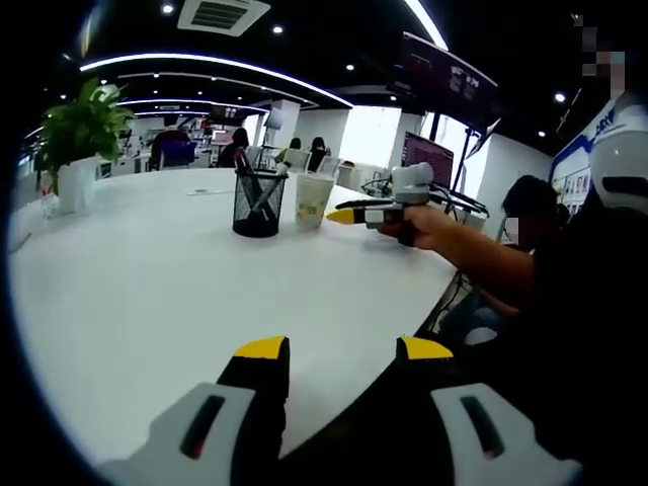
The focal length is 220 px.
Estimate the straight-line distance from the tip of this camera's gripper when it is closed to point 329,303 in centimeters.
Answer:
9.4

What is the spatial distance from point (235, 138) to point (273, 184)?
2.72 metres

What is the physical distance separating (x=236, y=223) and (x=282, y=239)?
0.08m

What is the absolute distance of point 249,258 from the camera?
0.26m

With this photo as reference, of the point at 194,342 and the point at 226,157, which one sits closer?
the point at 194,342

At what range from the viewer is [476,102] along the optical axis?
0.75 meters

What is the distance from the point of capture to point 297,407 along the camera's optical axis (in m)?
0.11

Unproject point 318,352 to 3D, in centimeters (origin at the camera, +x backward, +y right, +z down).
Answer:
(-15.6, -1.5, 8.4)

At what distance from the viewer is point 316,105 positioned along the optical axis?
18.231 ft

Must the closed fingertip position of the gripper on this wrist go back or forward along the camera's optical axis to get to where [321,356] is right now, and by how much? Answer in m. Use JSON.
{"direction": "forward", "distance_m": 0.029}

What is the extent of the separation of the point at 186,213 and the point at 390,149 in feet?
16.76

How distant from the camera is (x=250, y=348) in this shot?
9.2cm

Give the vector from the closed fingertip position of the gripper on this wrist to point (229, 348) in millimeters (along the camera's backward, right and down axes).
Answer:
(-11, -80, 27)

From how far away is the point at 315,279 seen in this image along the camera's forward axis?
0.25 metres

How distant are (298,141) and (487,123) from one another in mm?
3321

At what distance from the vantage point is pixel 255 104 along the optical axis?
559.9 cm

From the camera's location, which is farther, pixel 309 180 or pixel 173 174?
pixel 173 174

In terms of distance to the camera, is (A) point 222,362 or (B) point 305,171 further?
(B) point 305,171

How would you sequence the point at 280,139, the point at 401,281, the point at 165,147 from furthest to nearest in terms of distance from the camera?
the point at 280,139, the point at 165,147, the point at 401,281

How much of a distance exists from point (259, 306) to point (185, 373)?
98mm

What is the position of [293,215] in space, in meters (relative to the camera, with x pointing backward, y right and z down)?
(-0.464, -0.098, -0.070)

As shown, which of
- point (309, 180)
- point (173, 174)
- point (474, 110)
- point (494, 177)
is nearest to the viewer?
point (309, 180)

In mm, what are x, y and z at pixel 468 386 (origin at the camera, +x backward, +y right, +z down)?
(-57, 50, 53)

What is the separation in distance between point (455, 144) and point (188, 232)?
4.72 metres

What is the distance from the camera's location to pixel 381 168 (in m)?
4.63

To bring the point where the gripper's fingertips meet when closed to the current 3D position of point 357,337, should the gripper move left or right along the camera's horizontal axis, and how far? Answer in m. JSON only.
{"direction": "right", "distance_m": 0.021}

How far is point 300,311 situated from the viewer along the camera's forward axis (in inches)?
7.75
